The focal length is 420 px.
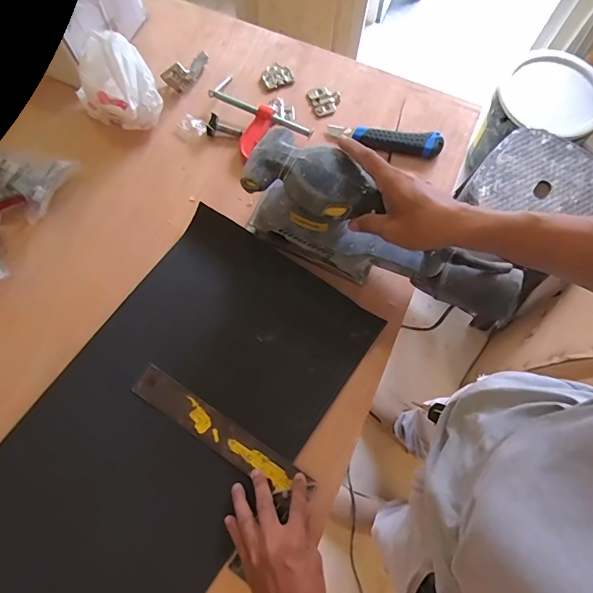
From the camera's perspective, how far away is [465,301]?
0.504 meters

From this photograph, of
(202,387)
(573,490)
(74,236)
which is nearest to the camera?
(573,490)

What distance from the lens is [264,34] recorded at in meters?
0.676

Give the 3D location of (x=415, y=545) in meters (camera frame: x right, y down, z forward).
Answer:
(0.142, 0.299, 0.501)

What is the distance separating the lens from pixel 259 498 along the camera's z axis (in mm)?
463

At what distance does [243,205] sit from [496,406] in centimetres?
42.2

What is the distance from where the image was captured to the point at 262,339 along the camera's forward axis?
1.797 feet

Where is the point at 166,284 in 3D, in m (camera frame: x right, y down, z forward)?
(-0.194, -0.017, 0.620)

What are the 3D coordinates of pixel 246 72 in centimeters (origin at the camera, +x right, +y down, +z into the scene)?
(-8.1, -36.0, 66.9)

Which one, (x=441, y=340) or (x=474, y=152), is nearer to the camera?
(x=441, y=340)

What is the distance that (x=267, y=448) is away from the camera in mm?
509

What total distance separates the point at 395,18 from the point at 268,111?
158.9 cm

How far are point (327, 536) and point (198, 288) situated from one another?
856 mm

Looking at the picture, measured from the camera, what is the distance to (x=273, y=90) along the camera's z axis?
2.142ft

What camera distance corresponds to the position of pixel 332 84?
2.171 feet

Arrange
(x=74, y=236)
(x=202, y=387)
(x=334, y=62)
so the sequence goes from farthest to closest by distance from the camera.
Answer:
1. (x=334, y=62)
2. (x=74, y=236)
3. (x=202, y=387)

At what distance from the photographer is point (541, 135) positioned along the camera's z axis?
100.4 cm

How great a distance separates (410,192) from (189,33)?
527 mm

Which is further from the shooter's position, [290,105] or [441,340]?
[441,340]

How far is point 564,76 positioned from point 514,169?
0.492m

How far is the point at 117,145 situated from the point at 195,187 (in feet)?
0.460

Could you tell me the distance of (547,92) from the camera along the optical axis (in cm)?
126.6

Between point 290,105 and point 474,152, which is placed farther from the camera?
point 474,152
